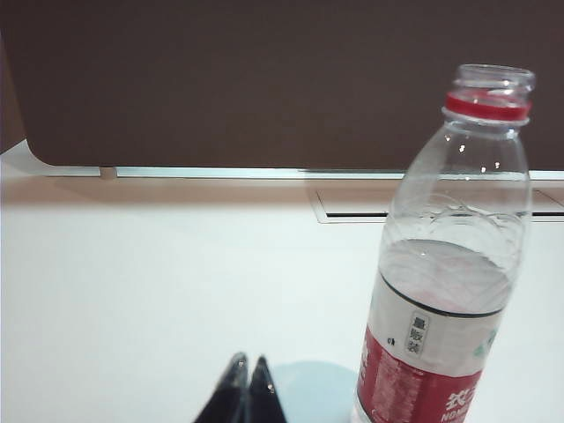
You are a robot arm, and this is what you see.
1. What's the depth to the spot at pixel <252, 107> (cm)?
~59.5 centimetres.
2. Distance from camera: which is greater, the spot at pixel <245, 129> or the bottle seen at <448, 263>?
The spot at pixel <245, 129>.
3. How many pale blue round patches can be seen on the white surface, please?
Just one
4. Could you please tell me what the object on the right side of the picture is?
A clear plastic bottle
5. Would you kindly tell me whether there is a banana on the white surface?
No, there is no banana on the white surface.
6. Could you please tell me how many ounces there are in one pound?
There are 16 ounces in one pound.
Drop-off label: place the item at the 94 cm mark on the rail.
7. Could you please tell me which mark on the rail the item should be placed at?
The item should be placed at the 94 cm mark.
